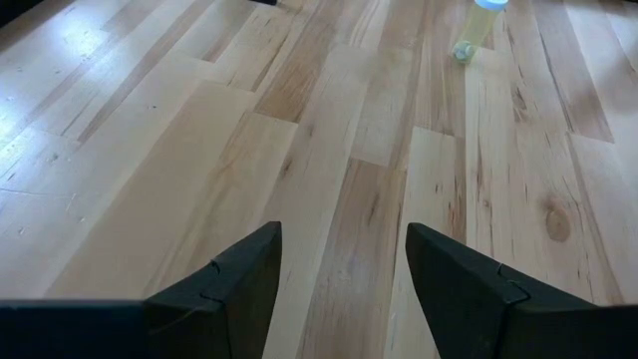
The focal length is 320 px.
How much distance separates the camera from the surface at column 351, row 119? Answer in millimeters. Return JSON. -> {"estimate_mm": 259}
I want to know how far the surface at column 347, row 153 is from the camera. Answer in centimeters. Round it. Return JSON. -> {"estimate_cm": 24}
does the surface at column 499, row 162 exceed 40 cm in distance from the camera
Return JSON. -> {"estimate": false}
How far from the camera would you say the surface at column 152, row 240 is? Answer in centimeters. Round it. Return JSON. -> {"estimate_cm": 19}
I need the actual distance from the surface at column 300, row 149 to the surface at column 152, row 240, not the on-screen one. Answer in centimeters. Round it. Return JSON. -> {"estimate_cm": 11}
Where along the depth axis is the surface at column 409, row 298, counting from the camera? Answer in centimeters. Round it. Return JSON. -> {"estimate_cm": 19}
